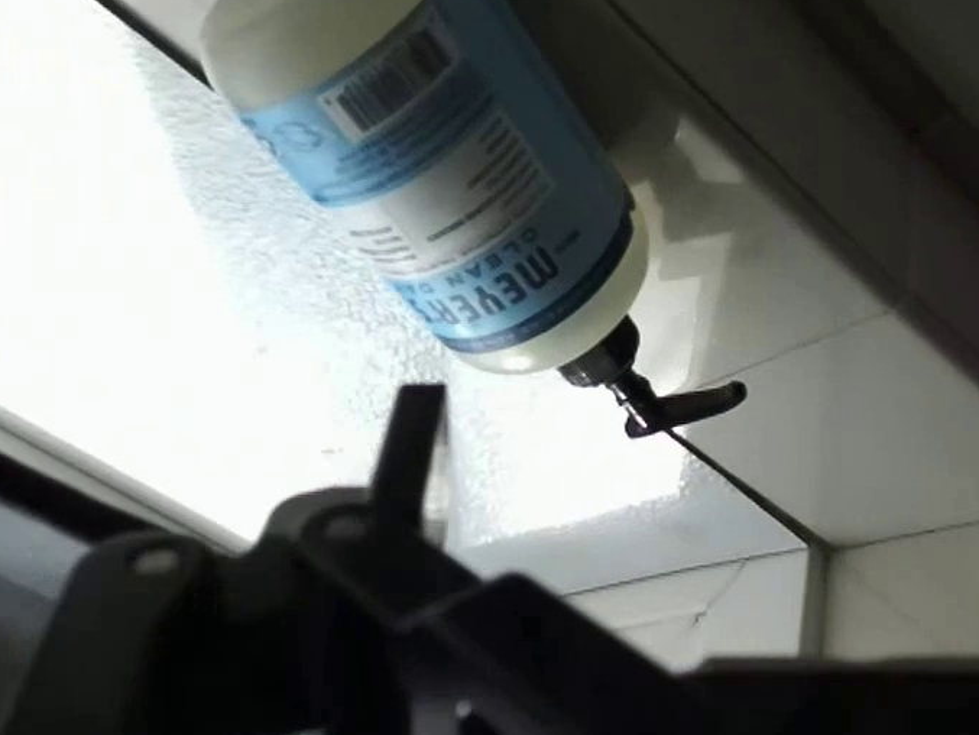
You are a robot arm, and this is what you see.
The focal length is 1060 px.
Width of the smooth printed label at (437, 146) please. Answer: Around 6.2 cm across.
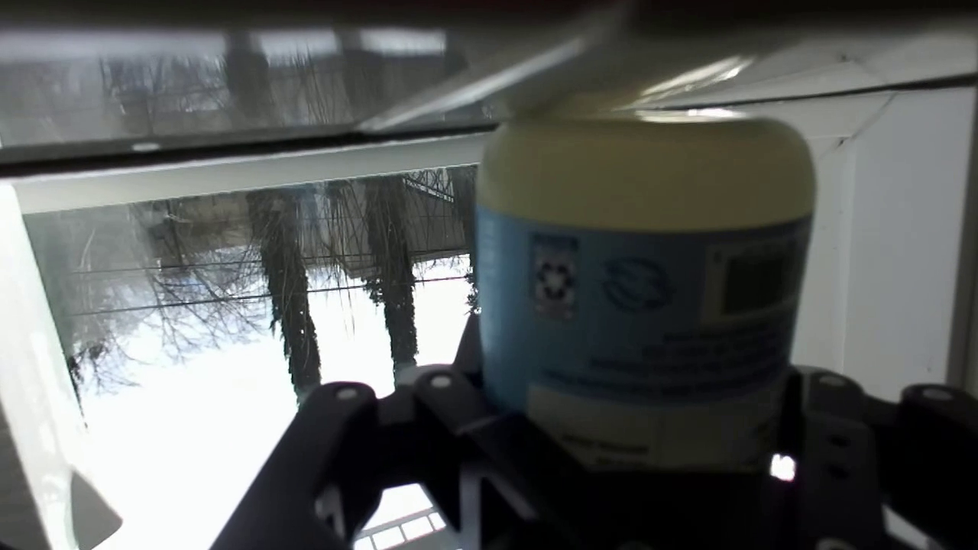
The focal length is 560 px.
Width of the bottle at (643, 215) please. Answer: Around 5.6 cm across.
